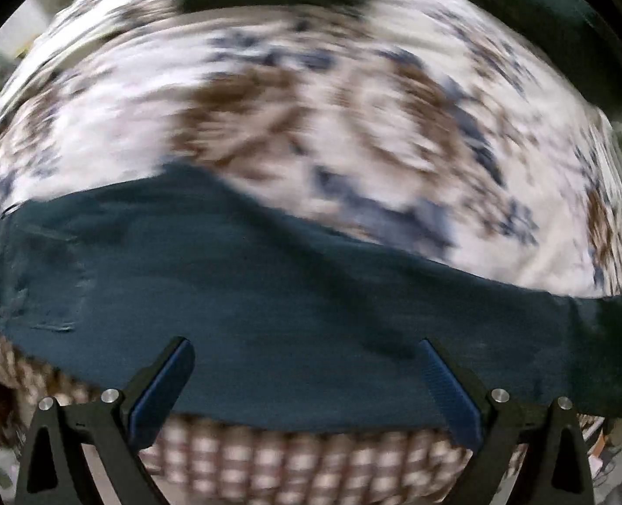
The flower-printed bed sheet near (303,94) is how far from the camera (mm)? 225 mm.
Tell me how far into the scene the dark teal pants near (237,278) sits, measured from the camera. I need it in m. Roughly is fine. 0.18 m.
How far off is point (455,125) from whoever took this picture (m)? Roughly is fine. I'd estimate 0.23 m.
